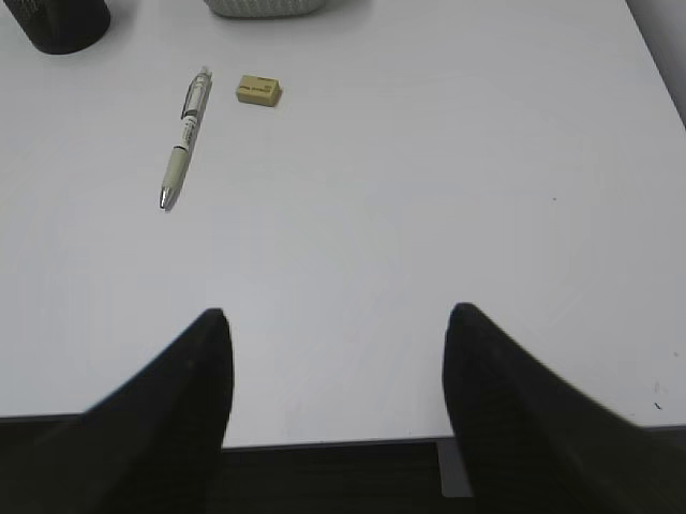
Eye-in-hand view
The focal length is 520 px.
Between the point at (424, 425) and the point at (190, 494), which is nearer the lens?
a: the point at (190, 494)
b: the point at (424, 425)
a
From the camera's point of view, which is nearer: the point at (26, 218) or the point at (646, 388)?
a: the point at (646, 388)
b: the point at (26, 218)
a
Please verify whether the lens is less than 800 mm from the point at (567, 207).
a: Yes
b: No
a
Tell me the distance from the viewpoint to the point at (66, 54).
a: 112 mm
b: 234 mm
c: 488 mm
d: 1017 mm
c
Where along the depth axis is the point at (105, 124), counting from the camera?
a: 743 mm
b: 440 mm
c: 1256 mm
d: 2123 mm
b
